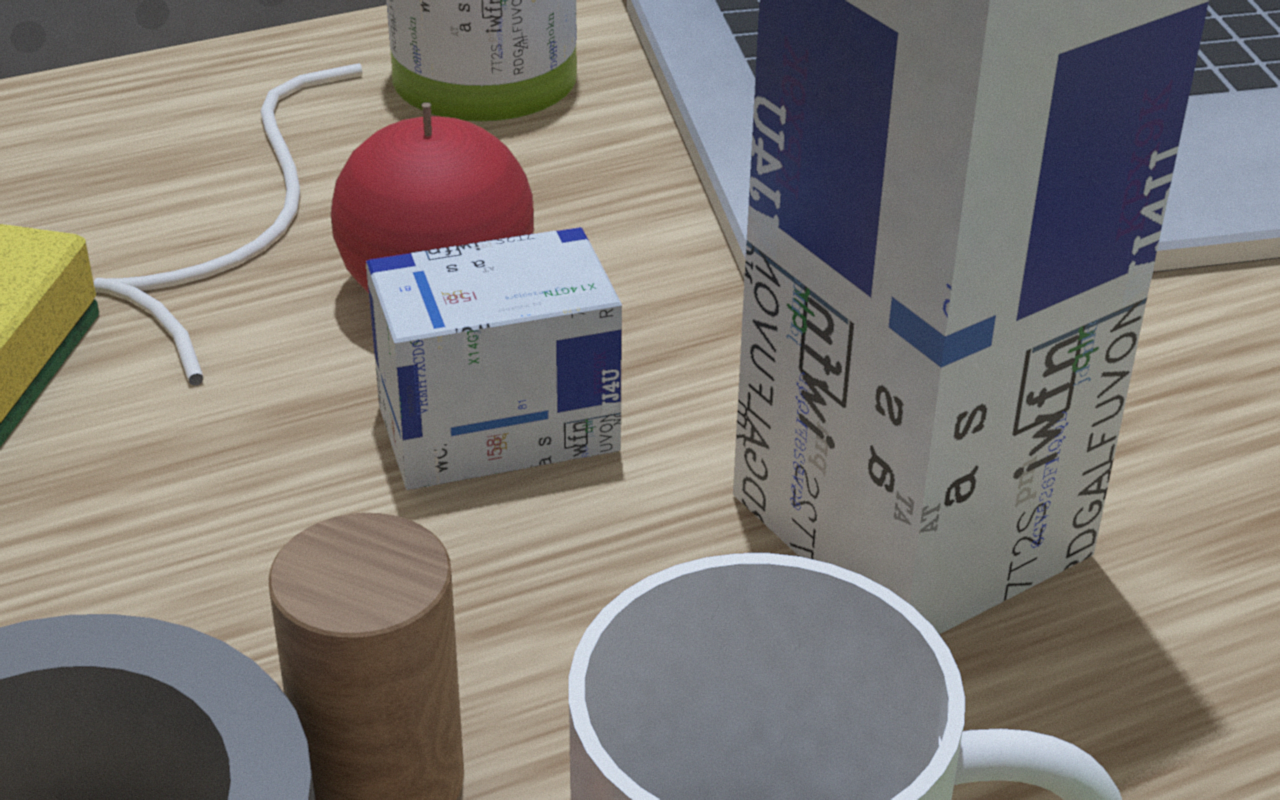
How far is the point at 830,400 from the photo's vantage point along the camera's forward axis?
497 millimetres

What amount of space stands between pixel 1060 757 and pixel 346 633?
14.9cm

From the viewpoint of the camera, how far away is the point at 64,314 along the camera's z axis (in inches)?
23.54

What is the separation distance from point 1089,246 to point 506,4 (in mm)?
297

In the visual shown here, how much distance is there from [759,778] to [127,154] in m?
0.371

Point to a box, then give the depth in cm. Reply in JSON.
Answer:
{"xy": [496, 356], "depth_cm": 53.8}

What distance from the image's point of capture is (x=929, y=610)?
506 mm

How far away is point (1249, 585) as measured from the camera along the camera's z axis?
20.94 inches

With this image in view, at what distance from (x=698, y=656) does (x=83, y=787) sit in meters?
0.153

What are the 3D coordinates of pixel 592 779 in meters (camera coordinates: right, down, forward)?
(-0.009, 0.071, 0.367)

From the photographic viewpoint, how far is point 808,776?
0.441m

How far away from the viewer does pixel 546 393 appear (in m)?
0.551

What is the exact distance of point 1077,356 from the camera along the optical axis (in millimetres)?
483

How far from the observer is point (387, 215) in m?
0.588

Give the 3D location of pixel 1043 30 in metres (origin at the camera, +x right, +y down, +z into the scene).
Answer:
(0.084, -0.077, 0.410)

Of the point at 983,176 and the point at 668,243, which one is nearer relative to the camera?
the point at 983,176

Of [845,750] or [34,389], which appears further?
[34,389]
